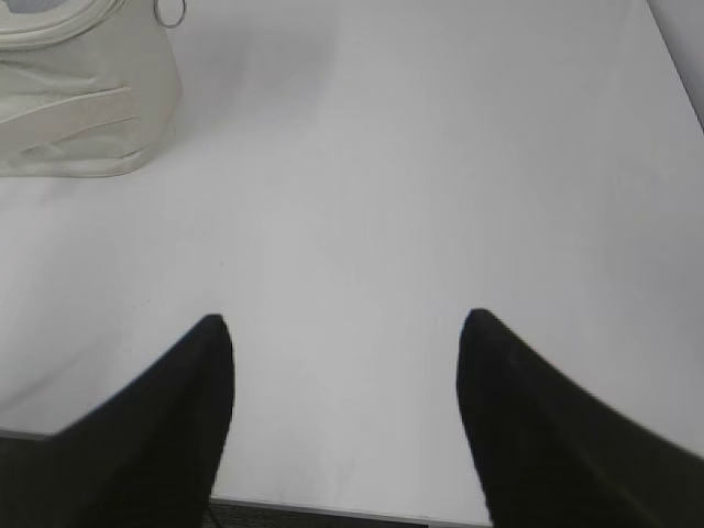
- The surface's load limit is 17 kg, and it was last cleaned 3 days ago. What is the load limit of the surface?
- The load limit of the surface is 17 kg.
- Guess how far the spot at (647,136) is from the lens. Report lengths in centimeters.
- 51.5 cm
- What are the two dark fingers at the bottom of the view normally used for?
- They are normally used for gripping and picking up objects.
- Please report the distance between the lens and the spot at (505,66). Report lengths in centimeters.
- 57.8 cm
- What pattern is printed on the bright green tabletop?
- It's plain white, not green or patterned.
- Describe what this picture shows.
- Two dark gripper fingers reach over a mostly empty white tabletop, with a cream fabric item with a metal ring partly visible in the top left corner.
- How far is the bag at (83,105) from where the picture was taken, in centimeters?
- 40.4 cm
